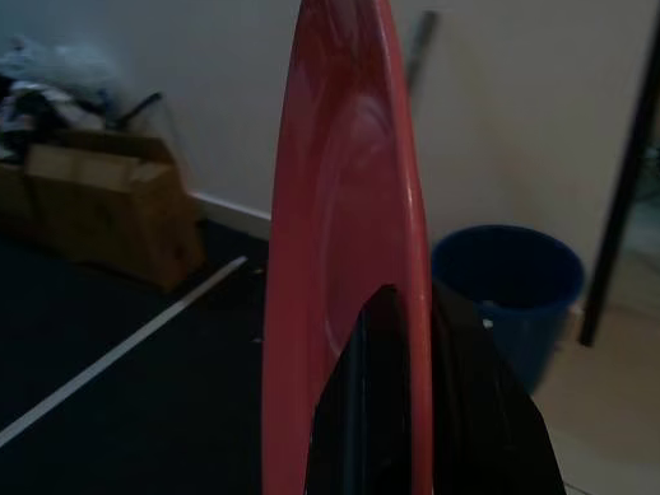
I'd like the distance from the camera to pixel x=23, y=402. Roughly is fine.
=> about 116 centimetres
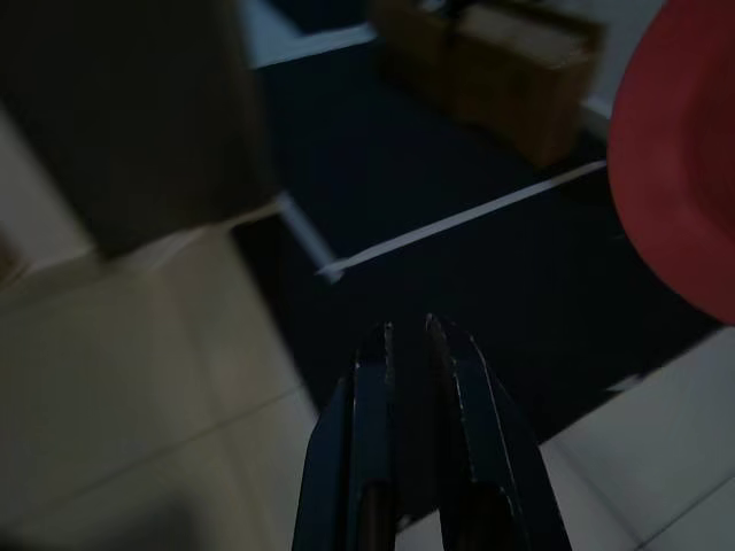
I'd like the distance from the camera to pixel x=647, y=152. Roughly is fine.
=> about 28 centimetres
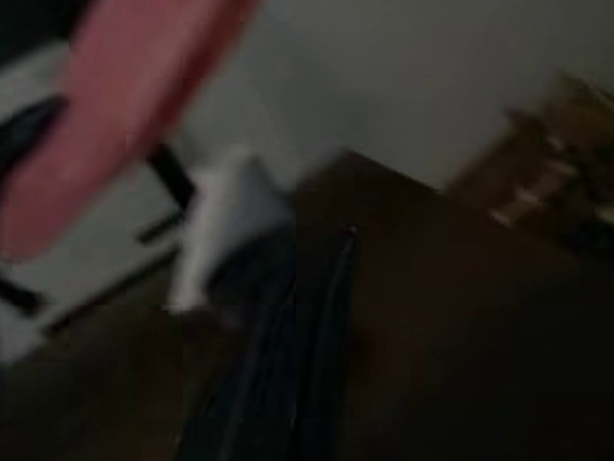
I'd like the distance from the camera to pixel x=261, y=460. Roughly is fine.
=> about 7 centimetres
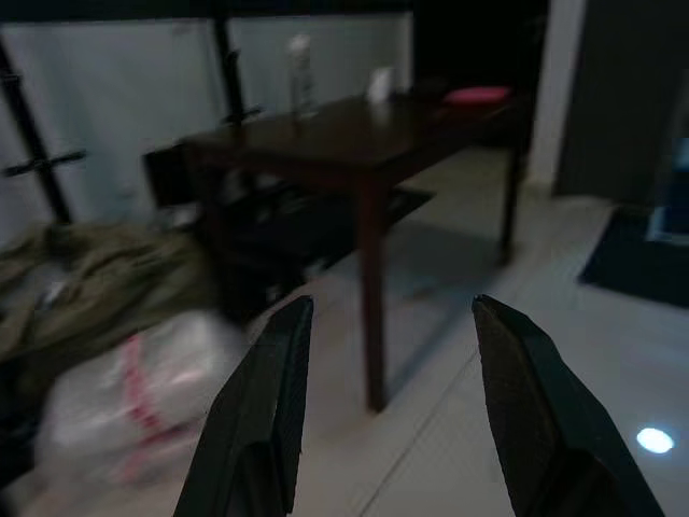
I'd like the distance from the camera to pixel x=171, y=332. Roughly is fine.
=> about 104 centimetres
